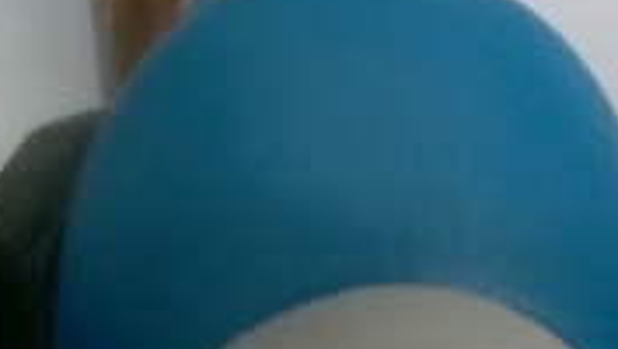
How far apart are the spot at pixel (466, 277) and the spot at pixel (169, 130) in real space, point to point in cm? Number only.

3.1

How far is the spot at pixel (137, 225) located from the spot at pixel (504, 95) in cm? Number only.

3.9

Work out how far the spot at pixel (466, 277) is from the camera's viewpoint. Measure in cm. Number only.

7.1

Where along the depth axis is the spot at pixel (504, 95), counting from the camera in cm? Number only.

7.9

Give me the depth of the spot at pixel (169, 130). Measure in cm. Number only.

7.5

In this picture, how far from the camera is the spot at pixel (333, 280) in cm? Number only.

6.9

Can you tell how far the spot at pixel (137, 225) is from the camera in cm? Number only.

7.4

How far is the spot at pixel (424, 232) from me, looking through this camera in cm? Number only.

7.1

